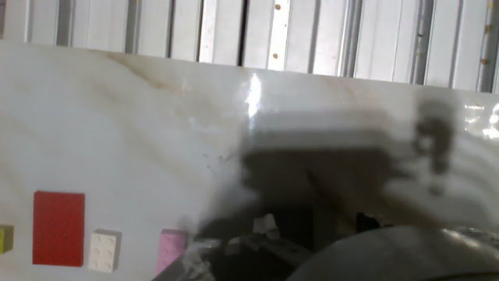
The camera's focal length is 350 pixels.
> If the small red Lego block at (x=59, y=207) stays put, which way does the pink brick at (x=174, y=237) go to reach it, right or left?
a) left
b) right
a
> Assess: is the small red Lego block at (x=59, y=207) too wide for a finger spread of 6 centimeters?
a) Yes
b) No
b
